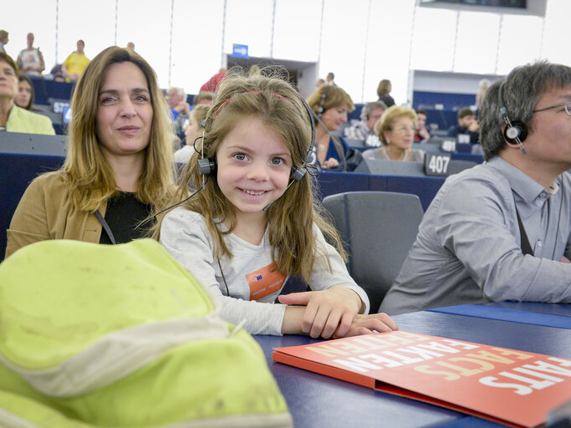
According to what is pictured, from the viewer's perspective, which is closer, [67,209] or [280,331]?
[280,331]

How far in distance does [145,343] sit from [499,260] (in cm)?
133

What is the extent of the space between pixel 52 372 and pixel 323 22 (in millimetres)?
16105

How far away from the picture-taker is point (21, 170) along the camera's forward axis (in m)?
2.23

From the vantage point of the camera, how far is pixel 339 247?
162 cm

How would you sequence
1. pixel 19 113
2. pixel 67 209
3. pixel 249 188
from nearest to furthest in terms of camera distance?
pixel 249 188, pixel 67 209, pixel 19 113

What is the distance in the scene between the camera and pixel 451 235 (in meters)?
1.68

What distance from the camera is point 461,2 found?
12602 millimetres

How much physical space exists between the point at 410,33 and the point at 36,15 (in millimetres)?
9801

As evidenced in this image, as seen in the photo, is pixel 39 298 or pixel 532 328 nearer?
pixel 39 298

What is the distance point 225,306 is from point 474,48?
17.3 meters

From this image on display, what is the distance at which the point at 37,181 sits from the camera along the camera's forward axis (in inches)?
70.3

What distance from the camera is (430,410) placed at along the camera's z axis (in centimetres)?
60

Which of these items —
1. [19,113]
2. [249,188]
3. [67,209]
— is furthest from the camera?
[19,113]

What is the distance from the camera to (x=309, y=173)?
148 centimetres

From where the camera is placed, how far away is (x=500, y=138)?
190 centimetres

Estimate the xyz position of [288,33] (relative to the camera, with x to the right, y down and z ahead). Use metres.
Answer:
(0.09, -4.96, 15.49)

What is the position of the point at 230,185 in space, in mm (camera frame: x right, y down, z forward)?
(-128, -67, 1299)

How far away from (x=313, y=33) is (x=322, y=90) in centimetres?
1123

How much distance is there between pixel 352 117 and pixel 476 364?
12.8 meters

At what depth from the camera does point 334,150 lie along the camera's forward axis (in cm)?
489

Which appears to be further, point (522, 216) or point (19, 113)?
point (19, 113)

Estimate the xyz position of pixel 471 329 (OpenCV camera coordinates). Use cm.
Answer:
(34, 21, 104)
